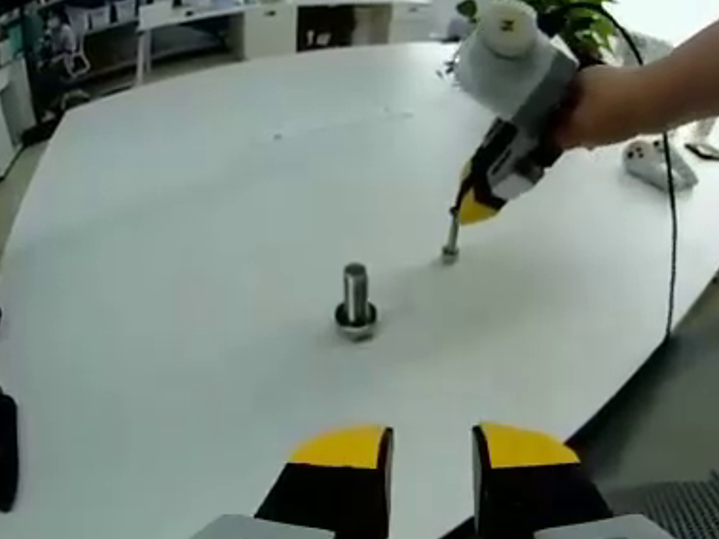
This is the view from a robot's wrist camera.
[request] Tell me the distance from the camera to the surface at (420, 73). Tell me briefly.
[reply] About 96.6 cm from the camera.
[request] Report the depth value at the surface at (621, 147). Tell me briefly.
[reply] 67.2 cm or so.
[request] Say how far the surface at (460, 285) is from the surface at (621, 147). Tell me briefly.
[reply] roughly 58.2 cm
